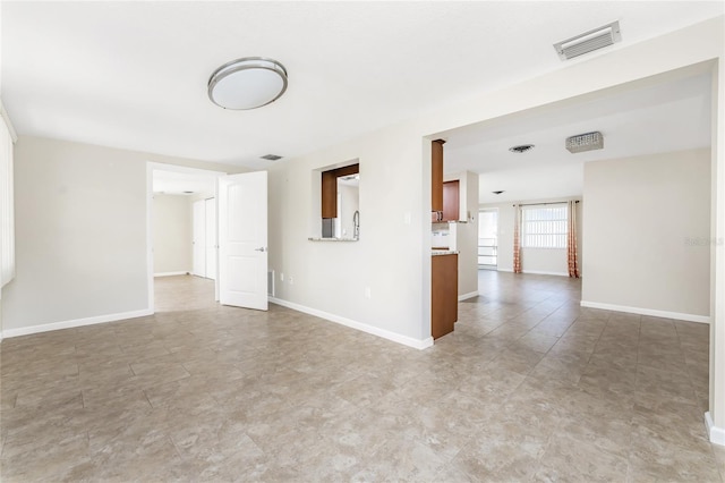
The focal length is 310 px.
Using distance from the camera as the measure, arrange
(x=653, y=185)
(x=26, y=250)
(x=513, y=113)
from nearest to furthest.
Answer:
1. (x=513, y=113)
2. (x=26, y=250)
3. (x=653, y=185)

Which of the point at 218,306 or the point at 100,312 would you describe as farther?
the point at 218,306

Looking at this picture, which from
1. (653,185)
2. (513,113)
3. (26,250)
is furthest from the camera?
(653,185)

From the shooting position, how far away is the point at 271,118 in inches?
125

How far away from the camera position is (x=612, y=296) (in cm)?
491

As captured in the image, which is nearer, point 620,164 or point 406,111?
point 406,111

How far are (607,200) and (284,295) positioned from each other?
17.6 feet

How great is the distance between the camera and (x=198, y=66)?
218cm

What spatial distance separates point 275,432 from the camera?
70.3 inches

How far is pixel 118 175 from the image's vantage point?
165 inches

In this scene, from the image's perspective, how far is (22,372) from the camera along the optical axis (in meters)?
2.56

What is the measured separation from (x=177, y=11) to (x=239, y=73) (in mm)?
527

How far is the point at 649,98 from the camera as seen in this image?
2.68 m

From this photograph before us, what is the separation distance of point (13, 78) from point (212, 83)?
1487 millimetres

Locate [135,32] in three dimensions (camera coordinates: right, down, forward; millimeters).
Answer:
(-1312, -1208, 1800)

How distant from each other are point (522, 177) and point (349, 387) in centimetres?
576

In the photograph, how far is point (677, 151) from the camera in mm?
4375

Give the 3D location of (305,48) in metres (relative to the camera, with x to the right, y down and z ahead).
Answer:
(-0.36, -1.21, 1.96)

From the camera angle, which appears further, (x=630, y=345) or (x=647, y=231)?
(x=647, y=231)

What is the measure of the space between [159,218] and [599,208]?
1025 cm

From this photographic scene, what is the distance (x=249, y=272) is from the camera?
4824 millimetres

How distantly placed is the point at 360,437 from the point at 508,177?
5980mm

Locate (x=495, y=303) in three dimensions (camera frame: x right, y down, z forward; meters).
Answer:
(2.28, 1.06, 5.33)
